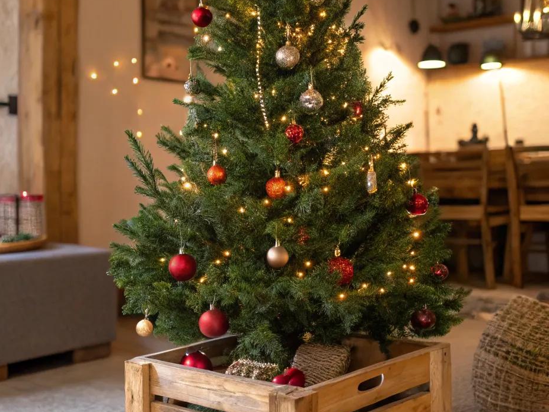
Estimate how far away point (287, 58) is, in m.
1.70
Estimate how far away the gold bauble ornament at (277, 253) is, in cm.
158.0
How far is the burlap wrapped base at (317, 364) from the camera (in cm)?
166.1
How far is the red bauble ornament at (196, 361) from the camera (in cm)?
169.2
